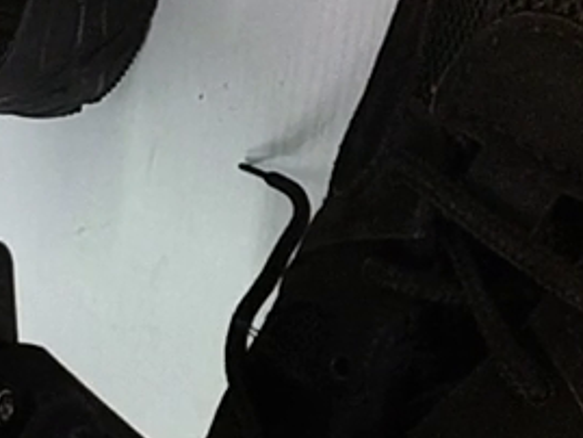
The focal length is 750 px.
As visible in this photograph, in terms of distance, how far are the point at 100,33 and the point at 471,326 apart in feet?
0.623

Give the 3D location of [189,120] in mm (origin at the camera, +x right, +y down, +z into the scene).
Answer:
(-34, -34, 251)

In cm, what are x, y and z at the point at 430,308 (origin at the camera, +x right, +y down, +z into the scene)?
(1.9, 1.2, 10.1)

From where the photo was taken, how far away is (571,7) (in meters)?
0.085

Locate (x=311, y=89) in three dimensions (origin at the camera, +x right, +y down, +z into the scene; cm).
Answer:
(0.6, -3.7, 21.0)

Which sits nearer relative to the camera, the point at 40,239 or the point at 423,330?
the point at 423,330

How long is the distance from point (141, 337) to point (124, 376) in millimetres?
29

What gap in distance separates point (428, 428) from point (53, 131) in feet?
0.871

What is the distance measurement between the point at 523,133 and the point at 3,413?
10.1 centimetres

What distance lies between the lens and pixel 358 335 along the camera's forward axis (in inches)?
4.23

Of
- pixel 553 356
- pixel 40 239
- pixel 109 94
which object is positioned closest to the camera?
pixel 553 356

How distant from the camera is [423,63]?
10.4 centimetres

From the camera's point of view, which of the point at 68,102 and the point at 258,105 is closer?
the point at 258,105

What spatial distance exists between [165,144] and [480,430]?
0.189 metres

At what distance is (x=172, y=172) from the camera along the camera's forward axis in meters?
0.262

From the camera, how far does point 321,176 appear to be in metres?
0.213

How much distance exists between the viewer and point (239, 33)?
0.745 ft

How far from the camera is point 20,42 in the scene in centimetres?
23.1

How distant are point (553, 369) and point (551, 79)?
36 mm

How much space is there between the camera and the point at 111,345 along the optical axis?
316 mm

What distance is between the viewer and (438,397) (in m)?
0.098

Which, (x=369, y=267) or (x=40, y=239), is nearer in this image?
(x=369, y=267)

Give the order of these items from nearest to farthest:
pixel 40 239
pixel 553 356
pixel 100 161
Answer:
pixel 553 356, pixel 100 161, pixel 40 239
